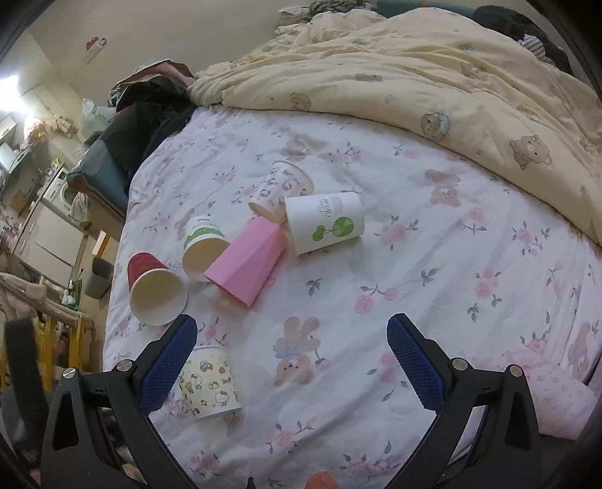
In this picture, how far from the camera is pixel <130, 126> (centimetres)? approx. 62.2 centimetres
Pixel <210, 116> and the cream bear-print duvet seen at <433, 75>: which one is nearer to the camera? the cream bear-print duvet seen at <433, 75>
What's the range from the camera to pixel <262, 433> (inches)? approx. 7.1 inches
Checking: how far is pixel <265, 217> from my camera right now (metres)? approx. 0.295 metres
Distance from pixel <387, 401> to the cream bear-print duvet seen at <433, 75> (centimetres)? approx. 54.2 centimetres
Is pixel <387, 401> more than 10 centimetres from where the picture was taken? yes
